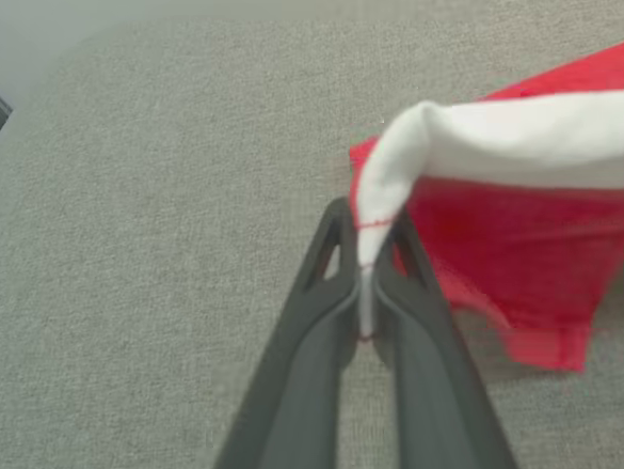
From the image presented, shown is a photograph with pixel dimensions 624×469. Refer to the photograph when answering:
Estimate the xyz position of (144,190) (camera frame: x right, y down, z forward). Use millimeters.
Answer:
(-89, -24, 281)

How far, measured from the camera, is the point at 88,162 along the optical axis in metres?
0.314

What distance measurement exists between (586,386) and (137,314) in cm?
18.2

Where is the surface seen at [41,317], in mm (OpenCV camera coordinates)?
(-128, 39, 259)

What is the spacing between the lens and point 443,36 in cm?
27.5

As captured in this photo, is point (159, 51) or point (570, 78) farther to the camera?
point (159, 51)

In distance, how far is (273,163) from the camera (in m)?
0.260

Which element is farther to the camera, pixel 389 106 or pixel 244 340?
pixel 389 106

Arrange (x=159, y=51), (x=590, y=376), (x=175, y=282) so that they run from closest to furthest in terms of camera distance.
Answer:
1. (x=590, y=376)
2. (x=175, y=282)
3. (x=159, y=51)

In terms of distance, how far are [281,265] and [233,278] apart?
0.022m

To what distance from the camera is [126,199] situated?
0.927ft

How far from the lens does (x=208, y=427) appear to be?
7.97 inches

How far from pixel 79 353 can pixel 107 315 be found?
19 mm

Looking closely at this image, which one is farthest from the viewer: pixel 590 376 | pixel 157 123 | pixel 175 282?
pixel 157 123

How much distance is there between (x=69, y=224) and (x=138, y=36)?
0.593 ft

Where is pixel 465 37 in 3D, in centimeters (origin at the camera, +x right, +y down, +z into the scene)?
(8.3, -10.7, 26.8)

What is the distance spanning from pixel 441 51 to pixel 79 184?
21.7 centimetres

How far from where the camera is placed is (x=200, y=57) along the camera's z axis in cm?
34.2

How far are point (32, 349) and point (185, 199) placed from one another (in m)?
0.096

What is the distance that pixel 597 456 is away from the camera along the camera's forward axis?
0.160 metres

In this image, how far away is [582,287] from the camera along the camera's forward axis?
16.4 centimetres

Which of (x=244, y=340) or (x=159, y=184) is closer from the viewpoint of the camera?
(x=244, y=340)

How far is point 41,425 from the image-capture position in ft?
0.746
